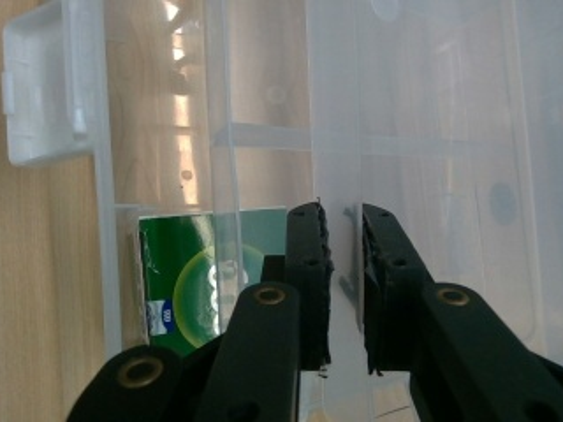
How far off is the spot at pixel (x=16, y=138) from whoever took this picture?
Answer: 17.5 centimetres
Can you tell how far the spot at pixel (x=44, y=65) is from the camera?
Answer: 17.6 centimetres
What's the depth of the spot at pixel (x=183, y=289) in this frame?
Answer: 17.6 centimetres
